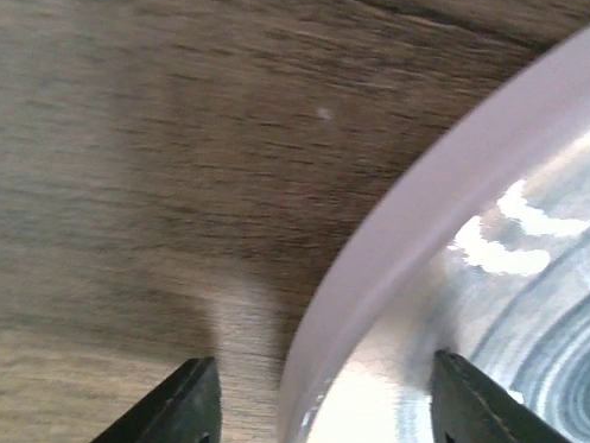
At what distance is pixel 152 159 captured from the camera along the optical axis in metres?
0.075

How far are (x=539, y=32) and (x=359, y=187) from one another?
3.7cm

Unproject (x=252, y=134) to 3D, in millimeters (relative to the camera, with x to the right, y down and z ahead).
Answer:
(-7, -14, 74)

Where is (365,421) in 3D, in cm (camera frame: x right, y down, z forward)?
(1.5, 4.2, 9.8)

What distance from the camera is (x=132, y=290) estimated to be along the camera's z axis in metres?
0.089

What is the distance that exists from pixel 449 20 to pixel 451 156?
0.020 m

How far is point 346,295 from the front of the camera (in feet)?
0.235

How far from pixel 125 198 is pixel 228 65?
0.093 feet

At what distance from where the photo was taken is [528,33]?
68 mm

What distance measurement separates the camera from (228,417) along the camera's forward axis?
0.112 meters

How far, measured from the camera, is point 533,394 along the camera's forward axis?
0.330ft

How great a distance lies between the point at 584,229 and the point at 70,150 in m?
0.086

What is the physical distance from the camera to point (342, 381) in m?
0.089

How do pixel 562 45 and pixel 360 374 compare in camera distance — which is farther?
pixel 360 374

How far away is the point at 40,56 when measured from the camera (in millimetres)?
66

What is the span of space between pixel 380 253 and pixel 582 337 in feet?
0.183

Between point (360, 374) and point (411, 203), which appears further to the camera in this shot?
point (360, 374)

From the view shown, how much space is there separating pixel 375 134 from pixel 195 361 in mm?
53

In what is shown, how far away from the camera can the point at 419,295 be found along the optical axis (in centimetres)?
8.1

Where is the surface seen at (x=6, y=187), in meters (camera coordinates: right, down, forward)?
(-0.046, -0.006, 0.076)
